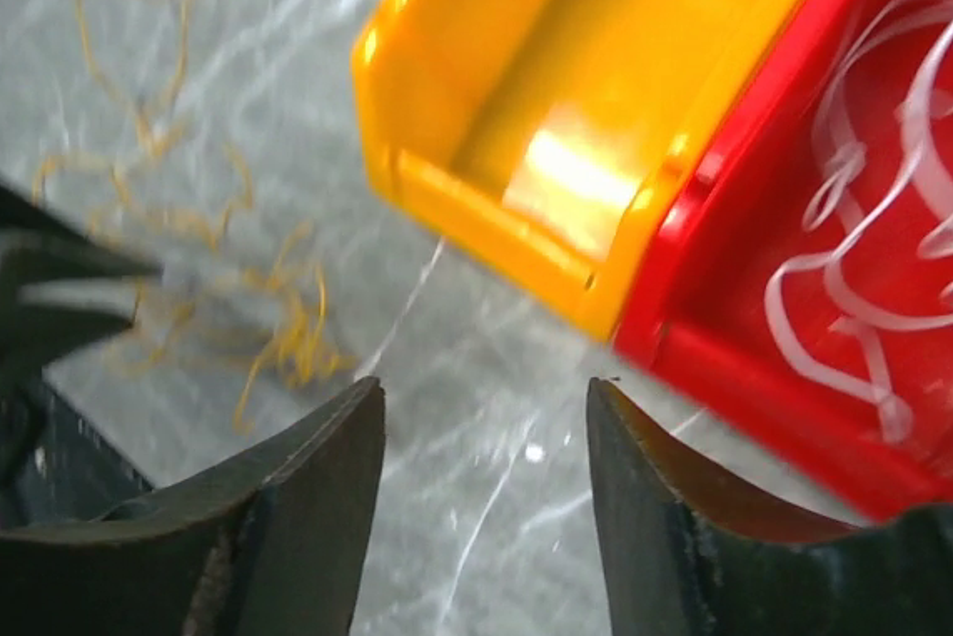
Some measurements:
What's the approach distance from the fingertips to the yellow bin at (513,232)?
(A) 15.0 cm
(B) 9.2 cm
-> B
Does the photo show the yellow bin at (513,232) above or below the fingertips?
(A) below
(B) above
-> B
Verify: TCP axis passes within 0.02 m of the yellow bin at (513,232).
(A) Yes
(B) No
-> B
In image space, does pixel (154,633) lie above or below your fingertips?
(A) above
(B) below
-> B
